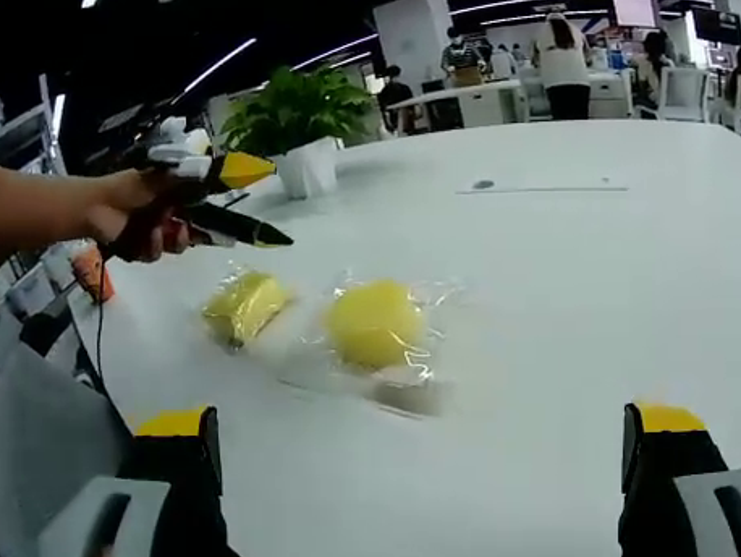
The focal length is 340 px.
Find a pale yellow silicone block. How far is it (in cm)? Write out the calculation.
Location: (374, 323)
Edges: (330, 339), (420, 313)
Apparent size = √((420 - 330)² + (339 - 313)²) = 94 px
Physical size ≈ 8.1 cm
Depth = focal length × physical size / apparent size = 340 × 8.1 / 94 = 29.3 cm
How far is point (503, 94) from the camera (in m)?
2.888
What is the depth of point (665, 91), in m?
1.650
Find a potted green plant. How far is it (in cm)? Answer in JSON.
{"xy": [292, 122], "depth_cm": 67.0}
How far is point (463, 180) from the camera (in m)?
0.631
